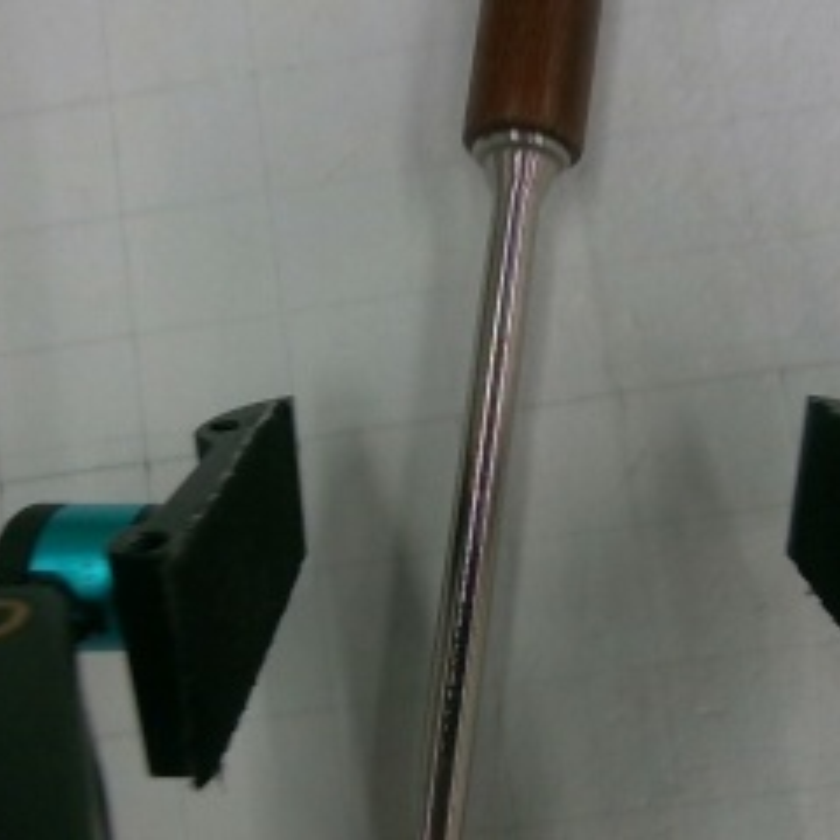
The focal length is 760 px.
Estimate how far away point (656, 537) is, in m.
0.11
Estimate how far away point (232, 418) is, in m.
0.09
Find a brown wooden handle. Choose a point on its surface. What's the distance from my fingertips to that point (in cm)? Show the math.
Where the fingertips would meet: at (527, 477), depth ≈ 11.2 cm
Brown wooden handle: at (526, 75), depth ≈ 10.7 cm
Forward = object depth − fingertip depth = 10.7 − 11.2 = -0.5 cm
Right of the fingertips ≈ 0.0 cm
Down from the fingertips ≈ -5.7 cm
Straight-line distance = √(forward² + right² + down²) = √((-0.5)² + 0.0² + (-5.7)²) = 5.7 cm
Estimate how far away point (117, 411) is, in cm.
11.7
